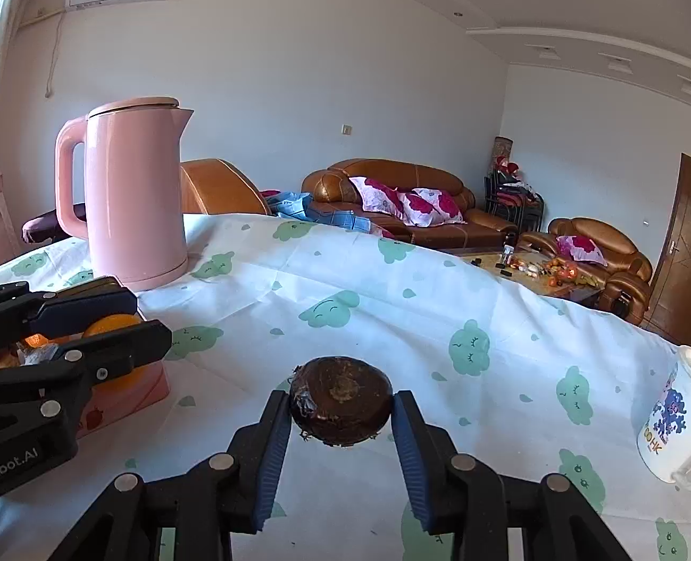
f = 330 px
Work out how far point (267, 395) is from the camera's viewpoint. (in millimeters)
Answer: 215 mm
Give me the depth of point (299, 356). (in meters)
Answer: 0.265 m
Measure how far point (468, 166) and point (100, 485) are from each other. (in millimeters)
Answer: 4385 mm
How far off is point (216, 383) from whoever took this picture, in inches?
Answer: 8.6 in
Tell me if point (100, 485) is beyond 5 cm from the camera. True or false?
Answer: True
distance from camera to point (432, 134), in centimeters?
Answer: 332.4 cm
